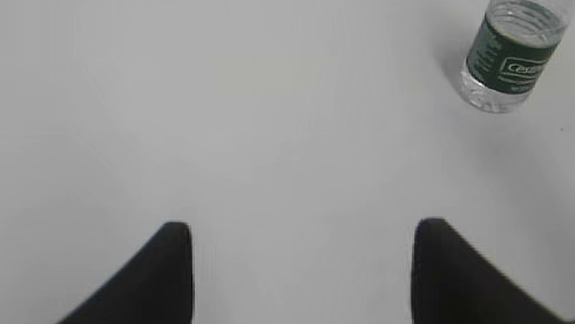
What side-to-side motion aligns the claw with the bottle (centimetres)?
16.4 centimeters right
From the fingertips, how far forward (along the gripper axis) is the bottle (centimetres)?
about 30.2 centimeters
